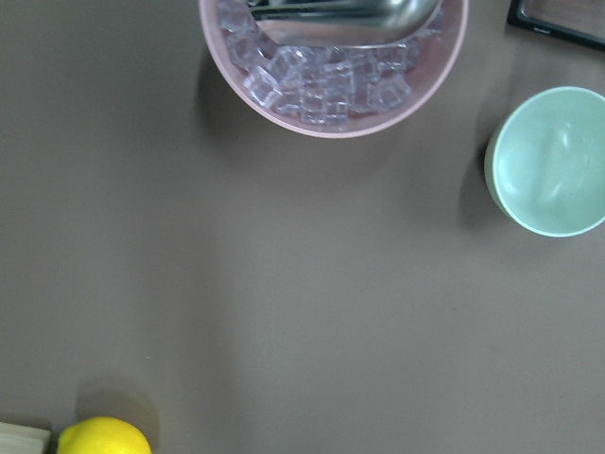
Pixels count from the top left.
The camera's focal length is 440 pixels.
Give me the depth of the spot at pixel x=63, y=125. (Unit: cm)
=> 41.1 cm
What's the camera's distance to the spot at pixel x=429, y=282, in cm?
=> 44.7 cm
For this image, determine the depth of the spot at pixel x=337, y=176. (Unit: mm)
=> 430 mm
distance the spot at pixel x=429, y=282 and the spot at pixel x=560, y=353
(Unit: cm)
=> 16.4 cm
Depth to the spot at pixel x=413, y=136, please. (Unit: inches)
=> 16.8 in
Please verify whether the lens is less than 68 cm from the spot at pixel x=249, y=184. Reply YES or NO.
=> YES
